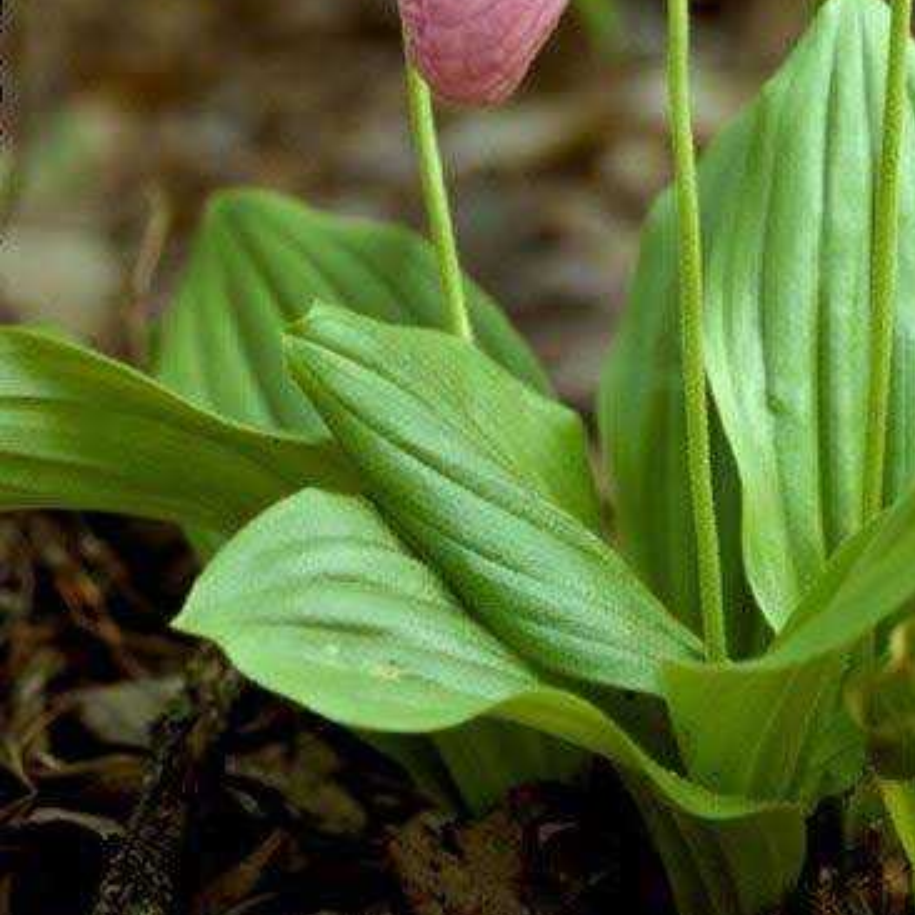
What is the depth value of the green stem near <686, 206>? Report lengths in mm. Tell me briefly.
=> In this image, the depth of the green stem near <686, 206> is roughly 513 mm.
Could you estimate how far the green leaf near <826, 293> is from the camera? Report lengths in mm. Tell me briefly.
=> The camera is separated from the green leaf near <826, 293> by 587 mm.
